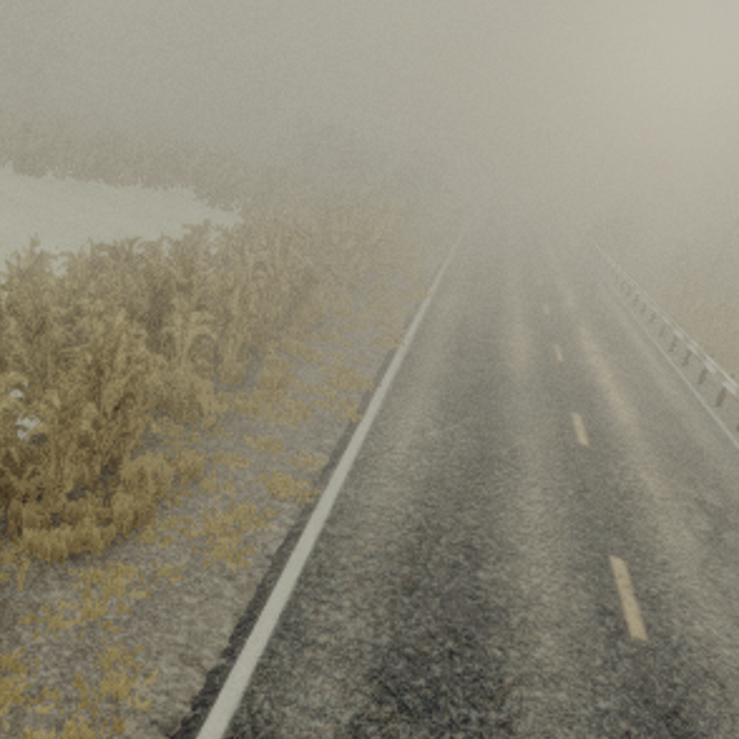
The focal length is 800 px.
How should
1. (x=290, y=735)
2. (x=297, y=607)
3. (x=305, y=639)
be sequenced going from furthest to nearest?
(x=297, y=607)
(x=305, y=639)
(x=290, y=735)

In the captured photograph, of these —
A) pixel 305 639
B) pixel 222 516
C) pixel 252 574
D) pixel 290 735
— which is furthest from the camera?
pixel 222 516

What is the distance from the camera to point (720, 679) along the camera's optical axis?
26.3ft

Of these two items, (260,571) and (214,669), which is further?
(260,571)

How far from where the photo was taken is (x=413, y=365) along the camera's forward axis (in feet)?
53.7

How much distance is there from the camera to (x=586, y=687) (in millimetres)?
7339

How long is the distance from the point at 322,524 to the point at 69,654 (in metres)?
3.43

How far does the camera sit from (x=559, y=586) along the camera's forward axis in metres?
8.99

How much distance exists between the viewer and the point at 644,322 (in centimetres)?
3001

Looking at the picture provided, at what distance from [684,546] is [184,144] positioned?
30.7 m

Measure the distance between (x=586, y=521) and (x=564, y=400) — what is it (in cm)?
567

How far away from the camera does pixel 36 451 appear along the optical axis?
8233 millimetres

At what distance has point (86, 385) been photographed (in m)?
8.44

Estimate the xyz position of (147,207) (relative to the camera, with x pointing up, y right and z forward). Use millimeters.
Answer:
(6260, -8699, 31260)

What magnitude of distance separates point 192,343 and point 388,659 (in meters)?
6.19

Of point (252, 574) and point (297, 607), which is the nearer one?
point (297, 607)

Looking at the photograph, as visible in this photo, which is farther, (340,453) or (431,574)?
(340,453)

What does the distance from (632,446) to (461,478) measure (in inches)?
188

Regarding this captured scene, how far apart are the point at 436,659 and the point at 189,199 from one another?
30.1m

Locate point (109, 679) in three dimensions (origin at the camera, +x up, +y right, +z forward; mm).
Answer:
(-2401, -2014, 6083)

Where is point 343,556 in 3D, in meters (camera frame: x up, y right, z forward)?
(-2.03, -0.30, 8.61)

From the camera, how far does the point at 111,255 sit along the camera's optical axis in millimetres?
15647
